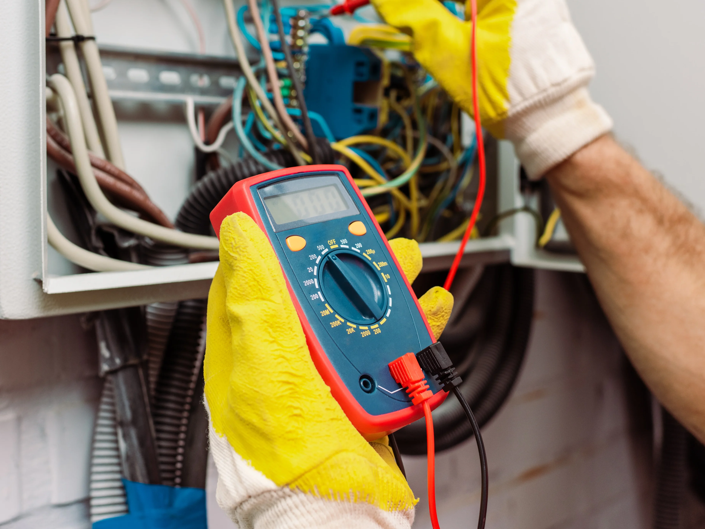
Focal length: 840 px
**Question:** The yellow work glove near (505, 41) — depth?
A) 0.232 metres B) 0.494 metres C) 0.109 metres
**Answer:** B

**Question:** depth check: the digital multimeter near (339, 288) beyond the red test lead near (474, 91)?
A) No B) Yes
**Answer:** A

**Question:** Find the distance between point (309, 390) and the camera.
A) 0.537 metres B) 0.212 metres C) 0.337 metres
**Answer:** C

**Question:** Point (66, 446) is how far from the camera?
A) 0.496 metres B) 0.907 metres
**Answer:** A

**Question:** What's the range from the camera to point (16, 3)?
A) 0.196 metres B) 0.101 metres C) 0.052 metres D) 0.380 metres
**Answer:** D

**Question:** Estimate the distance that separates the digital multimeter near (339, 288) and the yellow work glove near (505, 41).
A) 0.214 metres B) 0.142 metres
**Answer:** A

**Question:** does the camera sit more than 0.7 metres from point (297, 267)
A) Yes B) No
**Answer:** B

